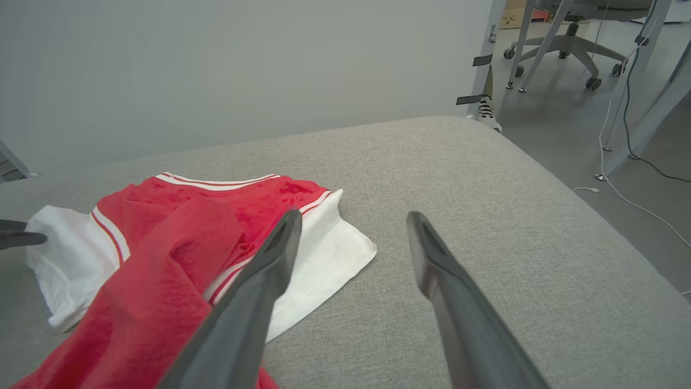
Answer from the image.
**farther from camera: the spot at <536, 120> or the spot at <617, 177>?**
the spot at <536, 120>

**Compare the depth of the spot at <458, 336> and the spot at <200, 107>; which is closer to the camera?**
the spot at <458, 336>

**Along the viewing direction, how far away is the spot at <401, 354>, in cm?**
18 centimetres

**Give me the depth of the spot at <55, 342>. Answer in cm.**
20 centimetres

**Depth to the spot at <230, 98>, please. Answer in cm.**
59 centimetres

